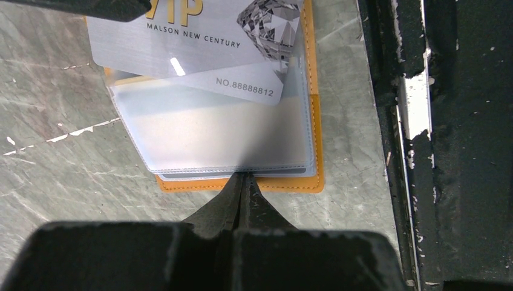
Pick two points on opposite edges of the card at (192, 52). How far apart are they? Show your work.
Real span: about 8.6 cm
Edges: (92, 52), (291, 52)
Span in the image = 291 - 92 = 199 px
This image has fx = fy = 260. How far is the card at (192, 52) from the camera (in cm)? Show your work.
Distance = focal length * real span / span in the image = 260 * 8.6 / 199 = 11.2 cm
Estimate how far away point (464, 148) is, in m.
0.116
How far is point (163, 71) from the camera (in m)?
0.114
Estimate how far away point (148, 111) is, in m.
0.127
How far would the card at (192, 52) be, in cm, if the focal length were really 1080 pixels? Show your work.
Distance = focal length * real span / span in the image = 1080 * 8.6 / 199 = 46.7 cm
